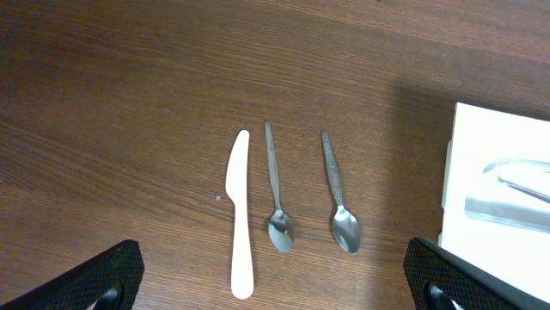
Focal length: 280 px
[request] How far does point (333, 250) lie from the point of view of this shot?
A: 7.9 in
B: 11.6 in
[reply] B
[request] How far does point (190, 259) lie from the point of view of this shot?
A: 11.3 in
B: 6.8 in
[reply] A
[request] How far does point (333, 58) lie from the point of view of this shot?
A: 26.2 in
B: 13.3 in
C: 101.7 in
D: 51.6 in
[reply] B
